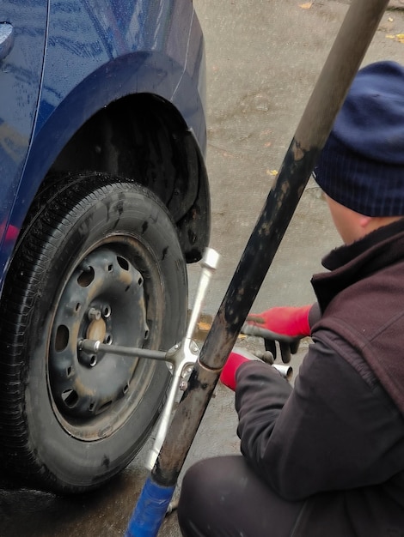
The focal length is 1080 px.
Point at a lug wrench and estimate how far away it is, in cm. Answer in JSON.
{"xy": [173, 356], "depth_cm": 172.0}
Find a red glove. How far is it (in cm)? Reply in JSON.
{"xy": [284, 321], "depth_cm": 194.3}
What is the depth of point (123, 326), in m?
2.02
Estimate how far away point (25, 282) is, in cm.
169.5
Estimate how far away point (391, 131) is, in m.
1.49
